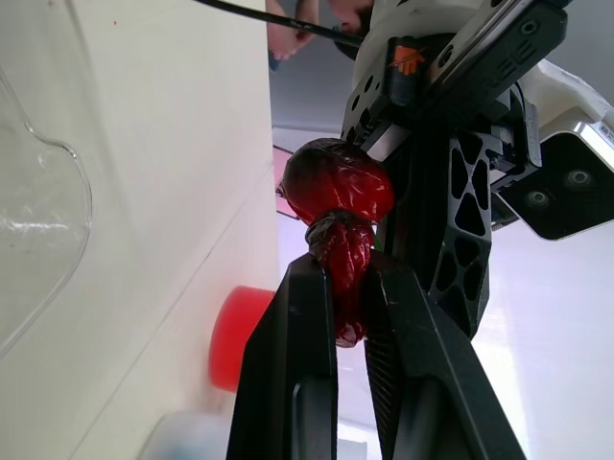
<question>Calculate the distance from the surface at [394, 122] to the surface at [21, 169]. Report lengths in m. Answer in JSON.</question>
<answer>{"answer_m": 0.21}</answer>
<question>How far from the surface at [466, 42] is the surface at [299, 310]? Report lengths in m. Answer in JSON.</question>
<answer>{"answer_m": 0.08}</answer>
<question>Could you tell me how far apart the surface at [118, 32] and the surface at [509, 99] really are? Report lengths in m. Answer in JSON.</question>
<answer>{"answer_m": 0.26}</answer>
